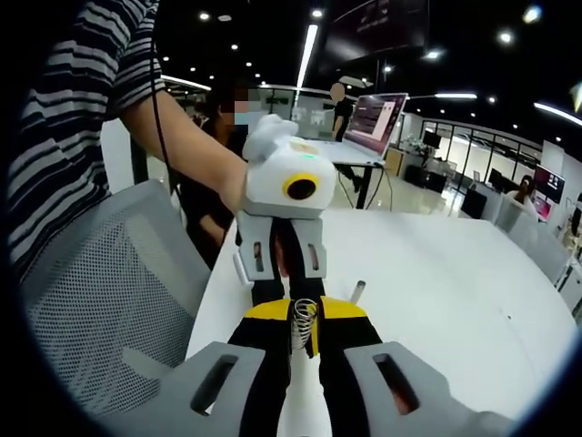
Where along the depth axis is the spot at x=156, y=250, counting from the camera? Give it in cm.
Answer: Roughly 19.6 centimetres.
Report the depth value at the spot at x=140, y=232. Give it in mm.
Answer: Roughly 174 millimetres.
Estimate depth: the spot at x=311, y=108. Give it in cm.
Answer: Roughly 496.9 centimetres.
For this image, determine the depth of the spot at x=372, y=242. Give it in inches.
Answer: Roughly 16.7 inches.
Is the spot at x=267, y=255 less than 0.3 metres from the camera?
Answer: Yep.
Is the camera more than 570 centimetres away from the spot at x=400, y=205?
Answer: Nope.
